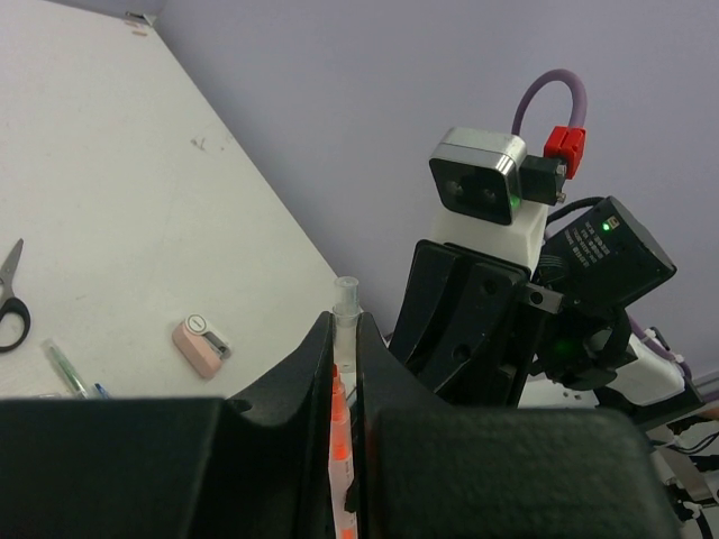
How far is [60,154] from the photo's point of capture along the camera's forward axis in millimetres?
487

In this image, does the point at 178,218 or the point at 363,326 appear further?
the point at 178,218

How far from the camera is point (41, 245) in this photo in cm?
41.8

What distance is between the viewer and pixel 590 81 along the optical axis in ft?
1.93

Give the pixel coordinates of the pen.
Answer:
(346, 304)

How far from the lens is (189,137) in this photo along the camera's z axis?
67.4cm

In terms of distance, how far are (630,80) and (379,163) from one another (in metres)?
0.37

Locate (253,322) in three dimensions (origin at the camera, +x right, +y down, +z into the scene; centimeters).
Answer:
(-14.6, 6.5, 56.6)

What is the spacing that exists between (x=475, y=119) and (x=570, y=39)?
15.6 centimetres

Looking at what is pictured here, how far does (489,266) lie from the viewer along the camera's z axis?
207mm

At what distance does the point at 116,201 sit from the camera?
0.51 meters

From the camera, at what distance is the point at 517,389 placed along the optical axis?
0.740 feet

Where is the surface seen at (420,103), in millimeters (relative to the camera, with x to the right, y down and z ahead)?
(84, -262, 679)

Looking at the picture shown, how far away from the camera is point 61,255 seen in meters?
0.43

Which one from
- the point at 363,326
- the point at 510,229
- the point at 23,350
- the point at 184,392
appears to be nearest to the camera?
the point at 363,326

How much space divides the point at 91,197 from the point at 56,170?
0.04 meters

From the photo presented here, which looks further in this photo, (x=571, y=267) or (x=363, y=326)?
(x=571, y=267)

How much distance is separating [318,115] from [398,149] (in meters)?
0.15
